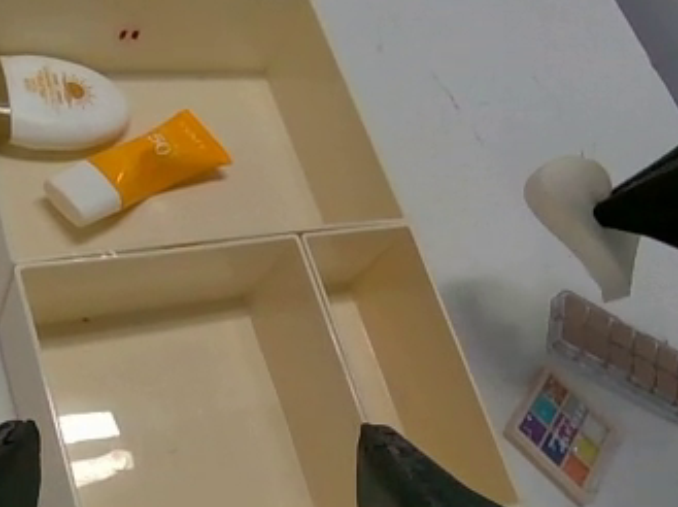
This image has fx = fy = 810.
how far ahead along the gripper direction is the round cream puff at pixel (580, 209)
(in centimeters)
26.3 centimeters
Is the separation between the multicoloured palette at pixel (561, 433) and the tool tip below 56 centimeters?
yes
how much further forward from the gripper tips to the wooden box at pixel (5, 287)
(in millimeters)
177 millimeters
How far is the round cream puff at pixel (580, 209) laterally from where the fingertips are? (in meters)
right: 0.202 meters
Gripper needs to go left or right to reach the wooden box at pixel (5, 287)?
left
